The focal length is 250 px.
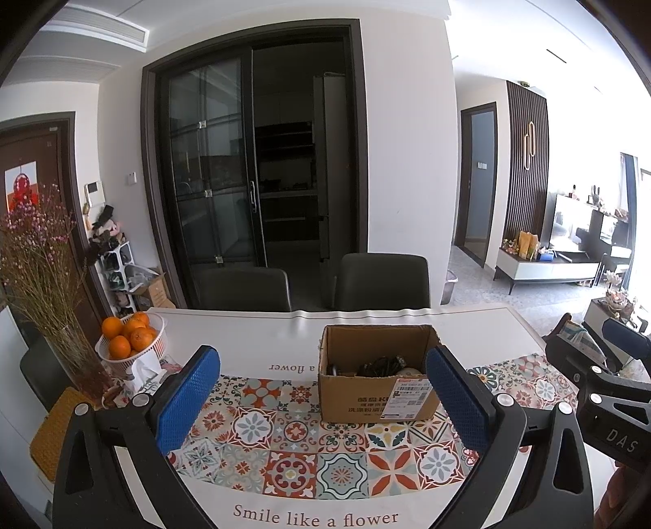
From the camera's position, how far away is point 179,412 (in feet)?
0.24

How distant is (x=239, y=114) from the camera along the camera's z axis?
133.4 cm

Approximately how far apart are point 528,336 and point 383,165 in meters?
1.20

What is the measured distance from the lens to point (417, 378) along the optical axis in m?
0.38

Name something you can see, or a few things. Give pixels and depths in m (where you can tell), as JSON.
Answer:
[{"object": "yellow mat", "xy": [53, 432]}, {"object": "tissue pack", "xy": [142, 370], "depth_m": 0.427}, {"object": "open cardboard box", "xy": [379, 401], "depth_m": 0.406}, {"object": "tile-patterned tablecloth", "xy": [292, 459], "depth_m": 0.380}]

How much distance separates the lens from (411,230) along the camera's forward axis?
60.75 inches

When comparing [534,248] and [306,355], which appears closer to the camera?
[306,355]

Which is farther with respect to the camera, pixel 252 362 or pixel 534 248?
pixel 534 248

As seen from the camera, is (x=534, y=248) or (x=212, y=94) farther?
(x=534, y=248)

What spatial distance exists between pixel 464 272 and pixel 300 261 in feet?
6.64

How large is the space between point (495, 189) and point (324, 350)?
2.98 m

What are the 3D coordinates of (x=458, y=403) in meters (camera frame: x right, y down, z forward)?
(0.052, 0.049, 0.077)

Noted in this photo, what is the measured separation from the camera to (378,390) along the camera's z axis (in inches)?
15.41

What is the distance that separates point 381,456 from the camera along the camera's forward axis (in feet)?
1.23

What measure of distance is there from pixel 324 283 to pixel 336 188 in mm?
778

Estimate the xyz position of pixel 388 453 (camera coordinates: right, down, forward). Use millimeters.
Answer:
(125, 337, 380)

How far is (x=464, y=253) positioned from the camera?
325.0 centimetres

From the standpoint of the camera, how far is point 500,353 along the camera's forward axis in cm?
57.1
